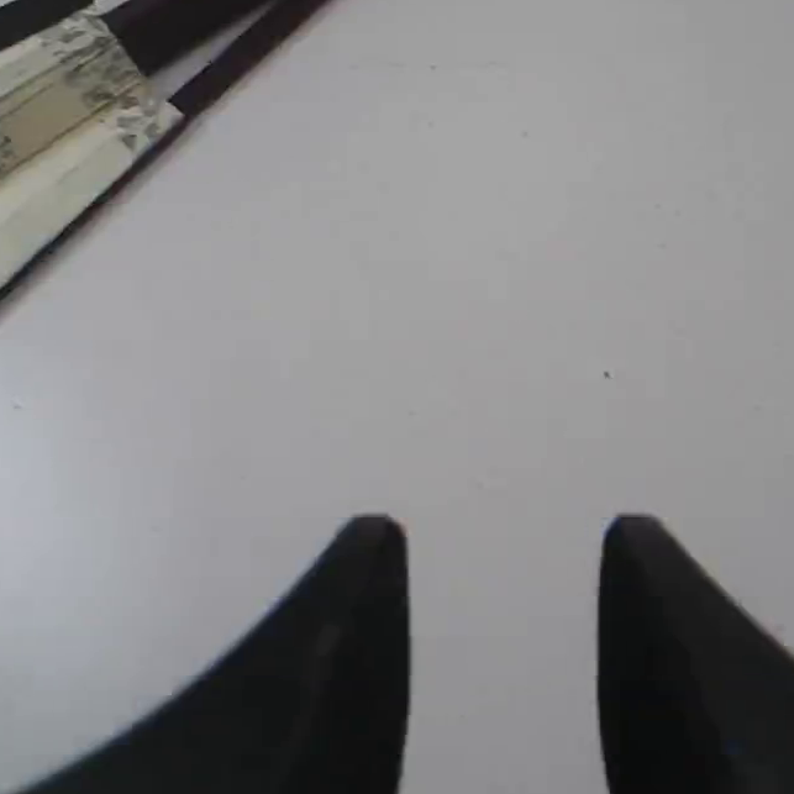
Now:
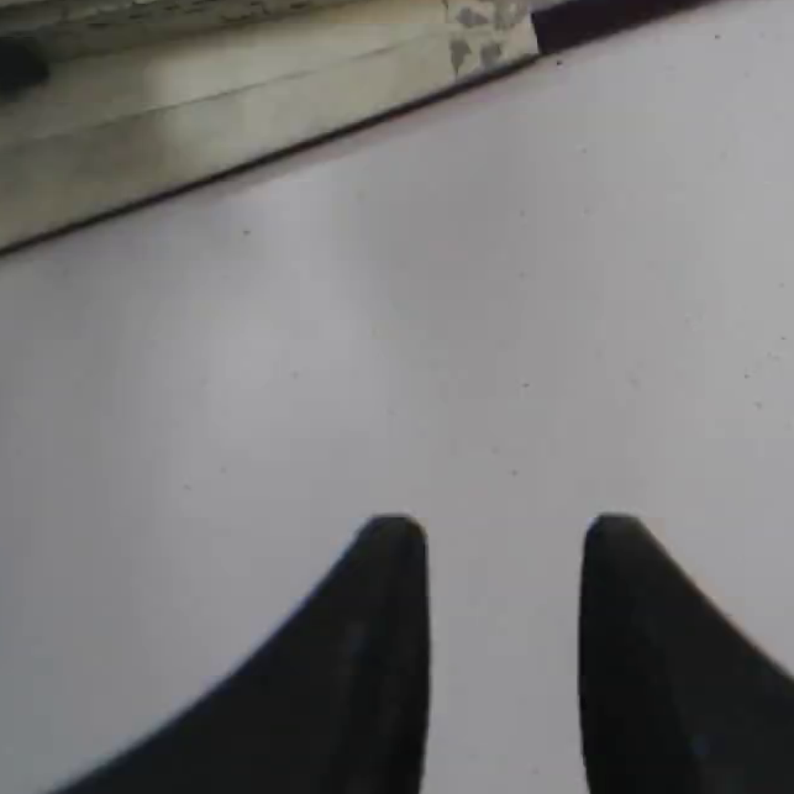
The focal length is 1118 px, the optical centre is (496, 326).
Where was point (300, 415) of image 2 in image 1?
[77, 535]
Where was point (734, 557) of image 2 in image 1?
[445, 558]
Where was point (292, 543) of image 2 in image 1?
[77, 643]
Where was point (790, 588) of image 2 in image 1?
[491, 570]
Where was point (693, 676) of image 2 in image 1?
on the gripper
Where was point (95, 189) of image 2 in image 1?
out of view
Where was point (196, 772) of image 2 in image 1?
on the gripper
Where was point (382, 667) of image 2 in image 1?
on the gripper
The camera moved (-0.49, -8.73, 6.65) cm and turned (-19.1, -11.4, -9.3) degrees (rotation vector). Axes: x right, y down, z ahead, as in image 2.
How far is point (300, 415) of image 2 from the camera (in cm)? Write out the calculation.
Same point in image 1: (77, 535)
Lens distortion: small
Without the rotation = (77, 535) rotated by (19.1, 11.4, 9.3) degrees = (319, 108)
Parallax in y = 108 - 415 = -307 px
Pixels from centre = 108 - 326 = -218 px
Depth = (focal length * move down - pixels from centre * move ahead) / parallax = (1118 * (-8.73) - (-218) * 6.65) / (-307) = (-9760.14 - (-1449.7)) / (-307) = -8310.44 / (-307) = 27.1 cm
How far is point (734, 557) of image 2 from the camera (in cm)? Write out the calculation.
Same point in image 1: (445, 558)
Lens distortion: small
Without the rotation = (445, 558) rotated by (19.1, 11.4, 9.3) degrees = (663, 189)
Parallax in y = 189 - 557 = -368 px
Pixels from centre = 189 - 326 = -137 px
Depth = (focal length * move down - pixels from centre * move ahead) / parallax = (1118 * (-8.73) - (-137) * 6.65) / (-368) = (-9760.14 - (-911.05)) / (-368) = -8849.09 / (-368) = 24.0 cm
